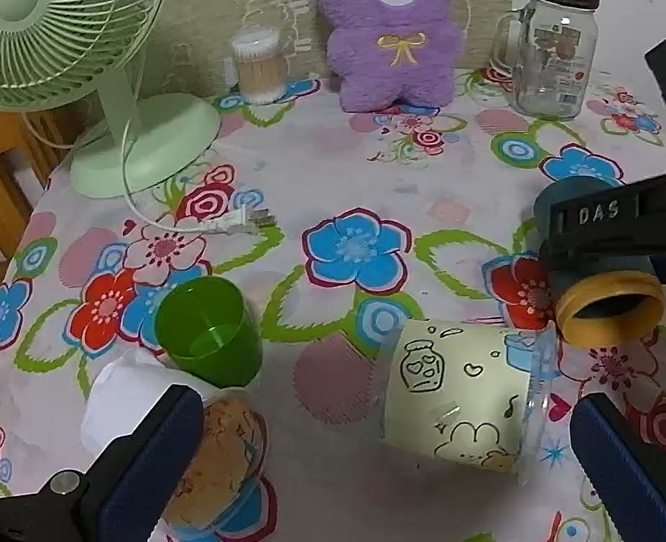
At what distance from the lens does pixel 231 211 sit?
1.132ft

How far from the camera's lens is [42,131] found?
43.9cm

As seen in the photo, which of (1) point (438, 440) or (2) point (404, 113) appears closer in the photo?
(1) point (438, 440)

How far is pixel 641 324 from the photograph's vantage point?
22.0 centimetres

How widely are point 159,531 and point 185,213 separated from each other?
0.243 metres

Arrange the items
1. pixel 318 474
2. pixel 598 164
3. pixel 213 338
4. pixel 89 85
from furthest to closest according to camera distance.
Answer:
pixel 598 164
pixel 89 85
pixel 213 338
pixel 318 474

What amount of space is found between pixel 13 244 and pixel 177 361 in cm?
57.1

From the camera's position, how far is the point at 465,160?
360 millimetres

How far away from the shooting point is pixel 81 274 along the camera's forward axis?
1.042ft

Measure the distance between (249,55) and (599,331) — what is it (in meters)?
0.408

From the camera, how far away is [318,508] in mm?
194

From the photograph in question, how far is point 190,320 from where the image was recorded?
243 millimetres

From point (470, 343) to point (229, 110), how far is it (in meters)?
0.397

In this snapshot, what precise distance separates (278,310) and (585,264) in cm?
18.5

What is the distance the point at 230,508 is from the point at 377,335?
12.9 centimetres

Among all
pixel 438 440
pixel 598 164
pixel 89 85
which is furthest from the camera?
pixel 598 164

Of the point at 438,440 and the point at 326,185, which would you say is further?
the point at 326,185

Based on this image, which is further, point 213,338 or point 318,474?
point 213,338

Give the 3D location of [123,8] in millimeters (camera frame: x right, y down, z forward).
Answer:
(-155, -183, 248)

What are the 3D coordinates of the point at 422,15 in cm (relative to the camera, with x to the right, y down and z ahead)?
(7.8, -23.9, 35.8)

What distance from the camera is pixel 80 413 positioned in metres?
0.238

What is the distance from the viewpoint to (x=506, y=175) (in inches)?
13.54

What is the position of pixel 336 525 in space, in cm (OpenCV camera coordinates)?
(-0.1, 12.2, 18.8)
